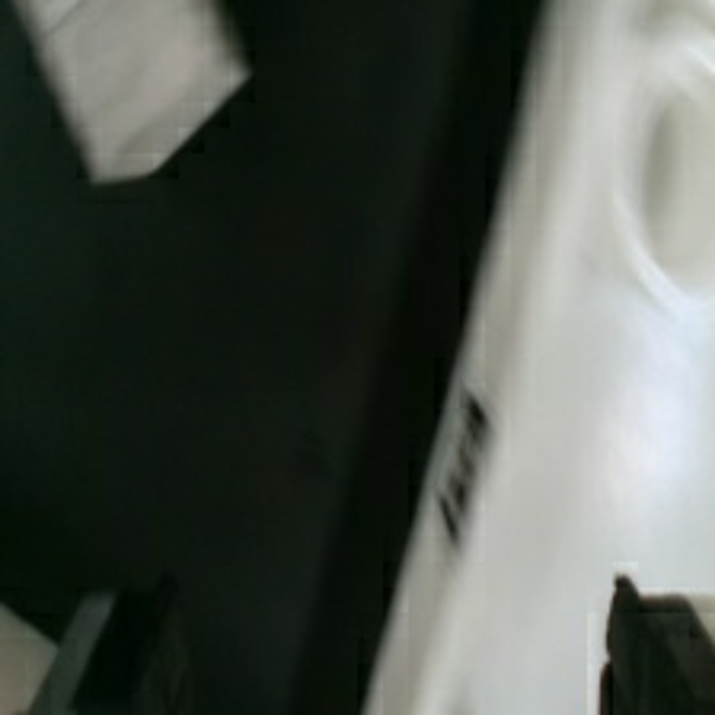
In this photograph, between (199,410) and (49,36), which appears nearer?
(49,36)

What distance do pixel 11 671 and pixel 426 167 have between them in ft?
0.486

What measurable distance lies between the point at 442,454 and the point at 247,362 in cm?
5.9

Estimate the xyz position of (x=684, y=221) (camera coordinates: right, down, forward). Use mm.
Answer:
(92, -21, 145)

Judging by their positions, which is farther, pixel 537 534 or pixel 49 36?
pixel 537 534

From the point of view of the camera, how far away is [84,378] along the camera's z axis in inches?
5.54

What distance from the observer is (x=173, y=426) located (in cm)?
14.3

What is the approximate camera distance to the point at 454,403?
0.148 m

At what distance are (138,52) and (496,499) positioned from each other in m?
0.115

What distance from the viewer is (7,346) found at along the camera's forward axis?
13.9 centimetres

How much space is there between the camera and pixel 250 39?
133 mm

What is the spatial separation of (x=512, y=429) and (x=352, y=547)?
5.1 cm

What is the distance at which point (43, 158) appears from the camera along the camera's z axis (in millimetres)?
134

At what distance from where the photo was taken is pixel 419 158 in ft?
0.455

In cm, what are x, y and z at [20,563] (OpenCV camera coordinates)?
(-9.9, 3.4, 14.6)

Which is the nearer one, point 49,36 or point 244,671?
point 49,36

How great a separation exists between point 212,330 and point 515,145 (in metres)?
0.089

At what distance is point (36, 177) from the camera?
134mm

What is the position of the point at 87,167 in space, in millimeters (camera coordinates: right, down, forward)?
(-73, -28, 134)

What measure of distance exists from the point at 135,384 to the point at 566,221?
0.407ft

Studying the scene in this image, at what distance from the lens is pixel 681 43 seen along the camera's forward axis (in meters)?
0.139
